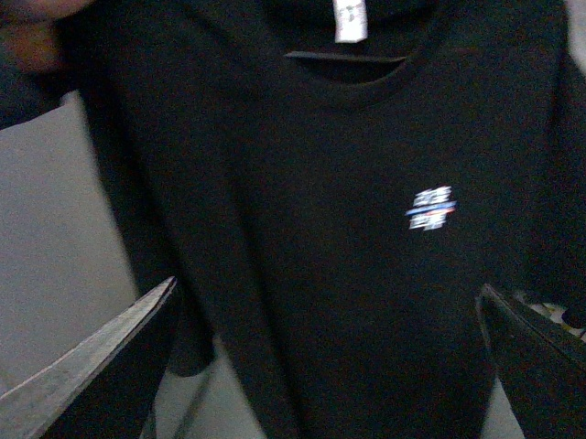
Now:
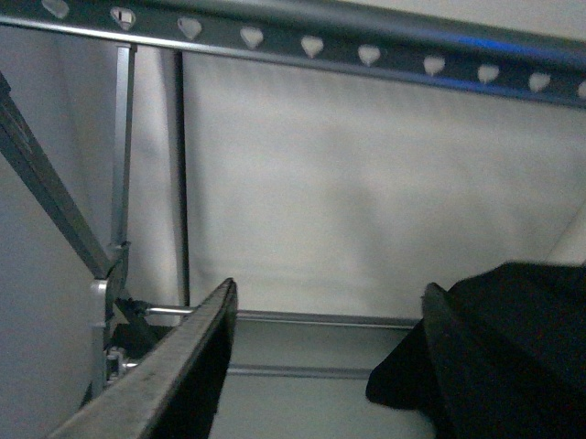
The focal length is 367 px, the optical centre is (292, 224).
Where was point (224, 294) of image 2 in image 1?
on the gripper
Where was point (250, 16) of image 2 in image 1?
out of view
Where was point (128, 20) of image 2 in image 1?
out of view
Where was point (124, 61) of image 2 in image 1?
out of view
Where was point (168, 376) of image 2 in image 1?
on the gripper
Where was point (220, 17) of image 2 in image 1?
out of view
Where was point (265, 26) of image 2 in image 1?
out of view
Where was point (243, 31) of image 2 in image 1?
out of view
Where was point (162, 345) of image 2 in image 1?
on the gripper
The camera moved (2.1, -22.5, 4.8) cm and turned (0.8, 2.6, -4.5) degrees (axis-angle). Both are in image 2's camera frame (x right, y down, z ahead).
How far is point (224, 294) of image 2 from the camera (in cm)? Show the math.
In image 1: it moves with the camera, so can't triangulate
Depth ≈ 8.5 cm
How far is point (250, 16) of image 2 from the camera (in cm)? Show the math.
In image 1: out of view, so can't triangulate
Depth ≈ 30.0 cm
